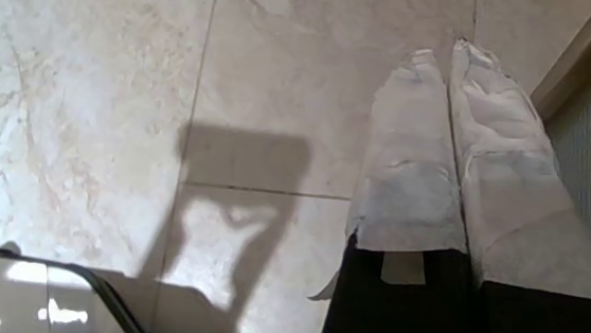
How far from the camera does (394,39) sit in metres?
0.833

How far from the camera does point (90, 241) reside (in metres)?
0.793

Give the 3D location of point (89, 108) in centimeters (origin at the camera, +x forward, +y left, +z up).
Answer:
(83.3, 23.7, 7.0)

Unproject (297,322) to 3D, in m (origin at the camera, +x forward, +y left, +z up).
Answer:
(0.757, -0.004, -0.164)

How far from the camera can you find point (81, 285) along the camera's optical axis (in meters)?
0.540

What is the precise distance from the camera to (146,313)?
2.532ft

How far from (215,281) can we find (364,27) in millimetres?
347

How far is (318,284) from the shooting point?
76.7 cm

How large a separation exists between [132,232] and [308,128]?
22.4cm

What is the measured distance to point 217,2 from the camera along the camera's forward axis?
860 millimetres

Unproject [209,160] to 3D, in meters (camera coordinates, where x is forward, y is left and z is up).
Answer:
(0.809, 0.096, 0.010)

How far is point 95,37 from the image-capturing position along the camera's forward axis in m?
0.855

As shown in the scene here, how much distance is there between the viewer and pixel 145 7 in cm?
86.2

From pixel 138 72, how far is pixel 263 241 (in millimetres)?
253

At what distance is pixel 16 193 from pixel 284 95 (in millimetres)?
314

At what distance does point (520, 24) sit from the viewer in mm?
827

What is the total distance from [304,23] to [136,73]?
0.687ft

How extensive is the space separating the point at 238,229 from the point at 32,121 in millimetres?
272
